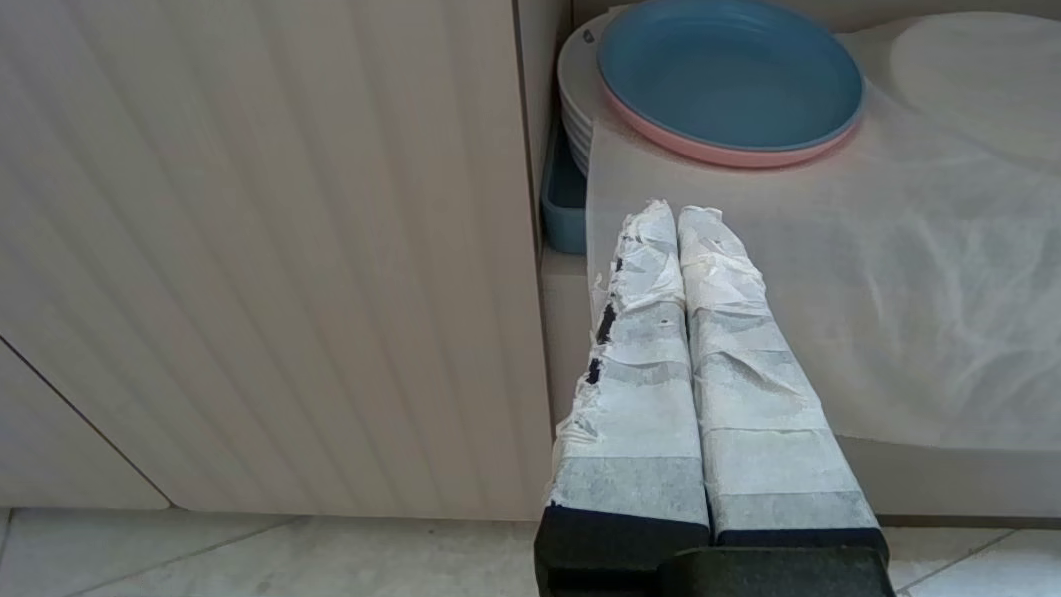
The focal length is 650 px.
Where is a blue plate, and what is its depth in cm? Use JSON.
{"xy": [724, 68], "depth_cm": 51.3}
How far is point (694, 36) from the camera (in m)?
0.535
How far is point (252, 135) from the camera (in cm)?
34.8
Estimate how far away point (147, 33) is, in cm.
30.8
